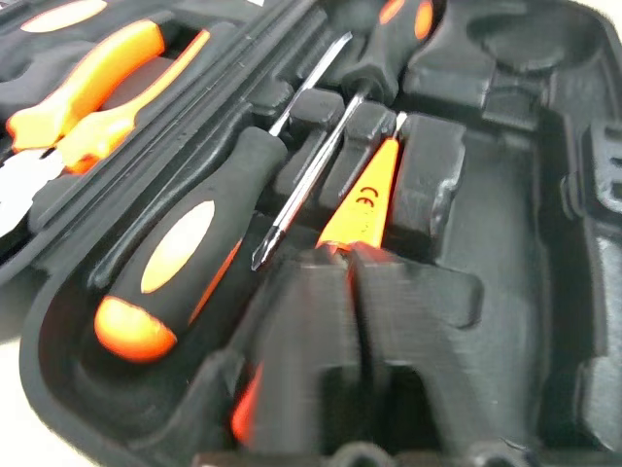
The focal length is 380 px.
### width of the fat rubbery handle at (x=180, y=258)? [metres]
About 0.022 metres.

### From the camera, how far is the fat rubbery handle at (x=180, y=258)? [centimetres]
About 9.7 centimetres.

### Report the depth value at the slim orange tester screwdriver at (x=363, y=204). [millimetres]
About 109 millimetres.

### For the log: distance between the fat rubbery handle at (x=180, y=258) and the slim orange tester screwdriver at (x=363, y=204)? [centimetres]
About 5.2 centimetres.

